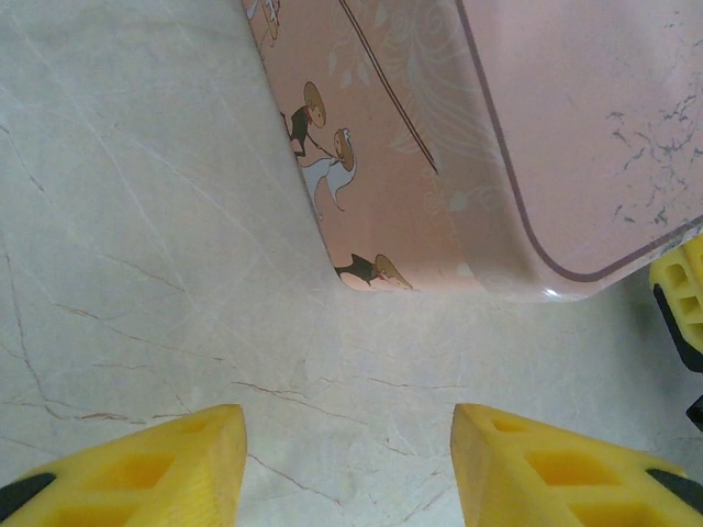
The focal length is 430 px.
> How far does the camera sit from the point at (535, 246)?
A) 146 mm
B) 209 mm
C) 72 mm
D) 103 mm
C)
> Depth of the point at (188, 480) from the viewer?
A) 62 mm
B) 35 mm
A)
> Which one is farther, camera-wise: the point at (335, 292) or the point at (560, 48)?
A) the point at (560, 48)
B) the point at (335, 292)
B)
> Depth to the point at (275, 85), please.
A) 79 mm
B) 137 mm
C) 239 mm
B)
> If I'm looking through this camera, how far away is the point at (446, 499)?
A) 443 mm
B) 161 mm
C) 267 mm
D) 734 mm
B)
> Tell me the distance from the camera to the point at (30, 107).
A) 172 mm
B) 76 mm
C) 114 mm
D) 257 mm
C)
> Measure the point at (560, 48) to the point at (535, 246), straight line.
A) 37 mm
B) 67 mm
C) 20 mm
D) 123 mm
A)
